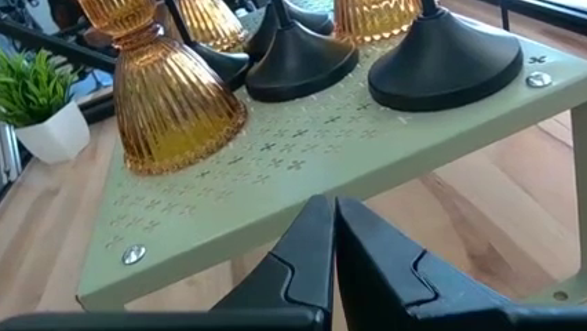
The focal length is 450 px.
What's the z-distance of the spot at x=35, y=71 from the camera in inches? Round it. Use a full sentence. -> In camera coordinates, the spot at x=35, y=71 has a depth of 24 in.
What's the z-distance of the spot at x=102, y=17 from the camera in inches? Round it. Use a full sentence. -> In camera coordinates, the spot at x=102, y=17 has a depth of 8 in.
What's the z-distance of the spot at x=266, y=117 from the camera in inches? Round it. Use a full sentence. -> In camera coordinates, the spot at x=266, y=117 has a depth of 9 in.
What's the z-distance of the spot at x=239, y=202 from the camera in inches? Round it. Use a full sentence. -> In camera coordinates, the spot at x=239, y=202 has a depth of 7 in.
